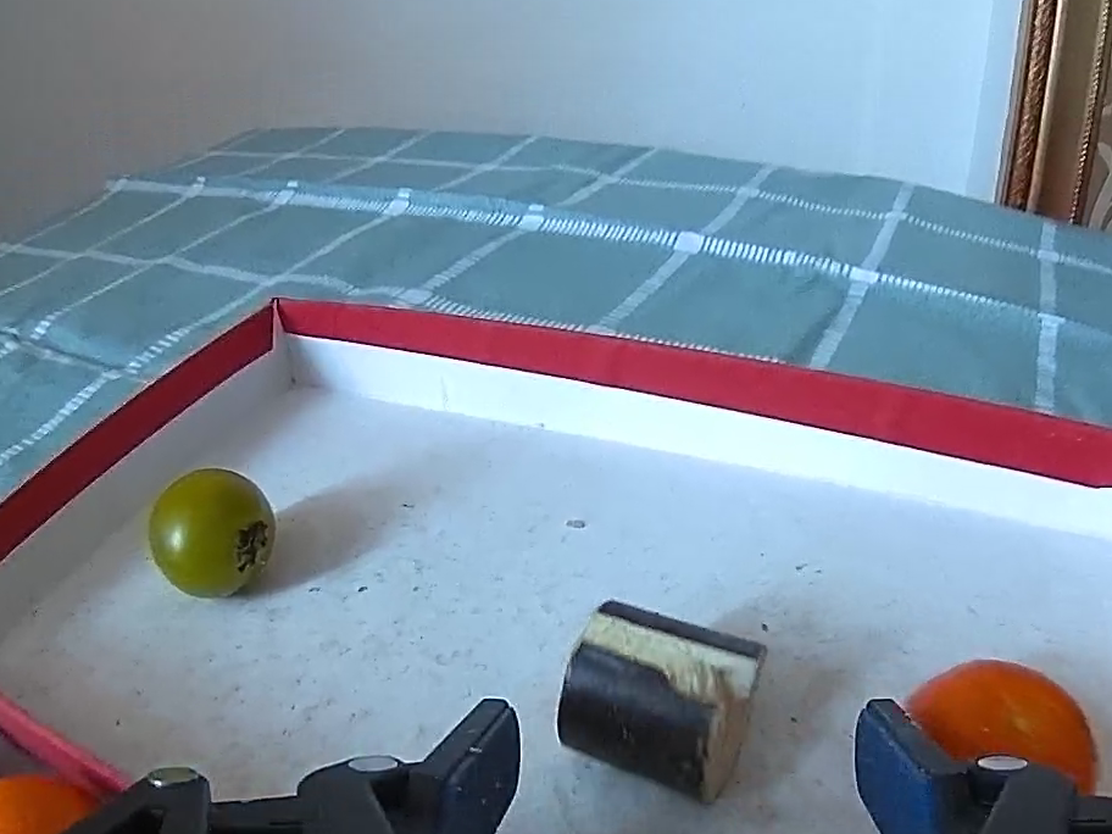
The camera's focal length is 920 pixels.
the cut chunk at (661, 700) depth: 16.9 cm
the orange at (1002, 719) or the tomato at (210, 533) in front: the orange
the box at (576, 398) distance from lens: 28.9 cm
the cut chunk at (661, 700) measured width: 3.7 cm
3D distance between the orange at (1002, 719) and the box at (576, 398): 17.4 cm
